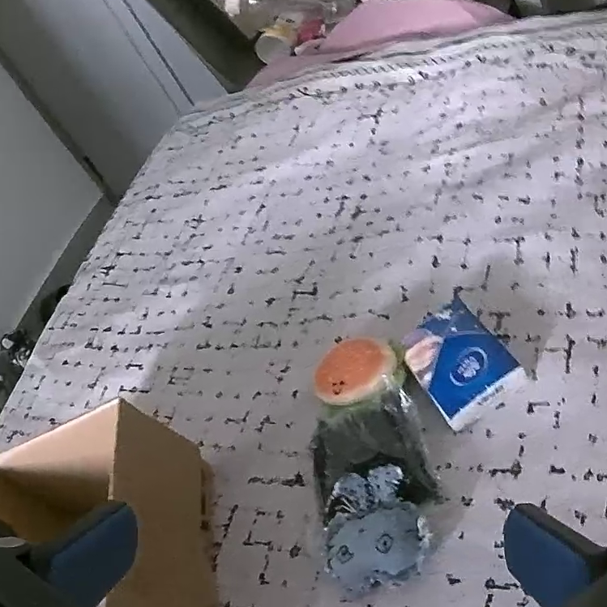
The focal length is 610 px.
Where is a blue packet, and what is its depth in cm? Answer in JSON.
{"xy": [467, 365], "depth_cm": 34.2}
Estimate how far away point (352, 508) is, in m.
0.327
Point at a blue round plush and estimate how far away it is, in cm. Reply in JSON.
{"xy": [374, 549], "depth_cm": 30.6}
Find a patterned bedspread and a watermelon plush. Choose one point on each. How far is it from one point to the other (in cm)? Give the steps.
Patterned bedspread: at (584, 190), depth ~ 40.8 cm
Watermelon plush: at (352, 371), depth ~ 37.3 cm
Offset in the image plane ~ 22.1 cm
Depth offset = 40.8 - 37.3 = 3.5 cm
Total distance = sqrt(offset in the image plane**2 + depth offset**2) = sqrt(22.1**2 + 3.5**2) = 22.4 cm
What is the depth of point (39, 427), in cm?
55.1
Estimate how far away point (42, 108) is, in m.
1.579
